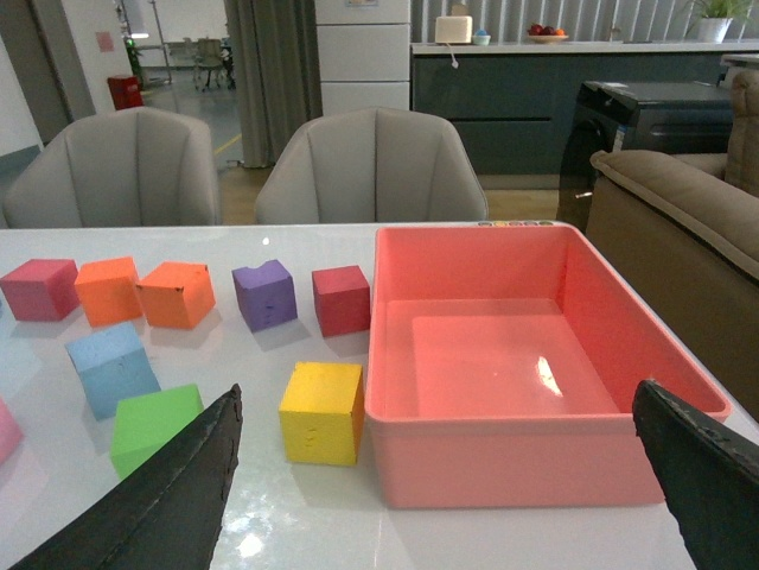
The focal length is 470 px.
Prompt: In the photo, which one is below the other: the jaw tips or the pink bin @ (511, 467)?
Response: the pink bin @ (511, 467)

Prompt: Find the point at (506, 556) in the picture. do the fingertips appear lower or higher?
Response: higher

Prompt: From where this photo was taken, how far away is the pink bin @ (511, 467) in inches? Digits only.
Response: 13.2

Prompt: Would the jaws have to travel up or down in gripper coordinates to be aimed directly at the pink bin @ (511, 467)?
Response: down

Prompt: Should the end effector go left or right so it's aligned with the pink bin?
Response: right

